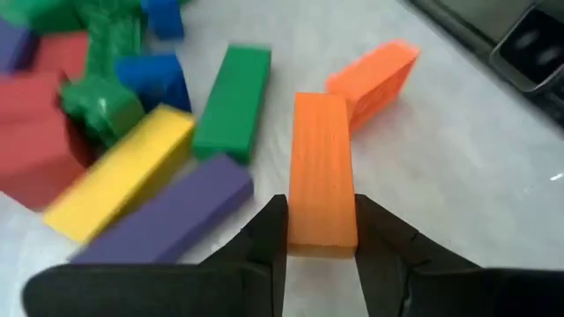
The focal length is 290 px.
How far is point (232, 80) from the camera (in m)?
0.17
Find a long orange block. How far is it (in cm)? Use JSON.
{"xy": [322, 167], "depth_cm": 10.6}
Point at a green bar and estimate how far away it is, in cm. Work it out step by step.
Pixel: (232, 103)
Edges: (208, 97), (261, 109)
Size in pixels = sqrt((261 - 208)^2 + (109 - 97)^2) = 54 px
True size: about 3.1 cm
Distance = focal length * true size / size in pixels = 290 * 3.1 / 54 = 16.6 cm
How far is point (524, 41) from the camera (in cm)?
19.3
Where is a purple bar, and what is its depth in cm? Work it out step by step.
Pixel: (167, 221)
Edges: (149, 201), (185, 252)
Size in pixels = sqrt((185 - 149)^2 + (252 - 201)^2) = 62 px
True size: about 2.7 cm
Distance = focal length * true size / size in pixels = 290 * 2.7 / 62 = 12.6 cm
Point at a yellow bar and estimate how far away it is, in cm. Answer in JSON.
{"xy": [123, 180], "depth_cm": 12.6}
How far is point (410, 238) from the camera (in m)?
0.07
